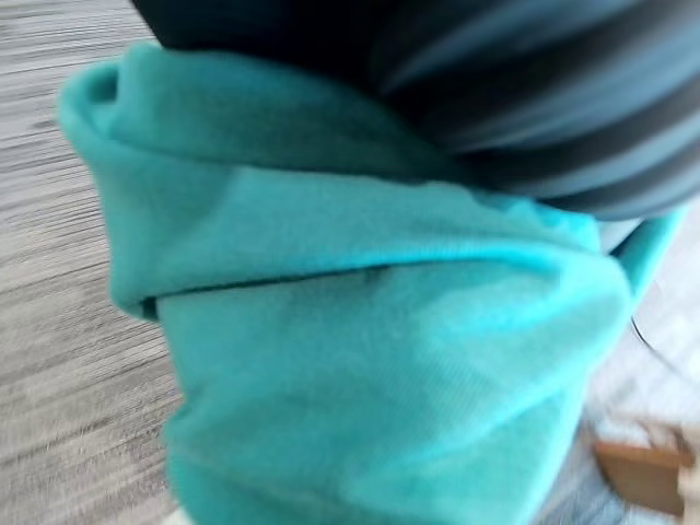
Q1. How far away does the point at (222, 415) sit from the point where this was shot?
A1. The camera is 6.2 centimeters from the point at (222, 415).

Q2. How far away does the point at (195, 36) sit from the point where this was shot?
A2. The camera is 6.2 centimeters from the point at (195, 36).

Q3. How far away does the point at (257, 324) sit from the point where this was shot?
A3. The camera is 6.4 centimeters from the point at (257, 324).

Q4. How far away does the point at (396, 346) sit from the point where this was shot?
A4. The camera is 5.7 centimeters from the point at (396, 346).

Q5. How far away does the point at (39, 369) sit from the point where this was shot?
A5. The camera is 21.5 centimeters from the point at (39, 369).

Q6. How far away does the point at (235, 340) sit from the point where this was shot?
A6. The camera is 6.5 centimeters from the point at (235, 340).

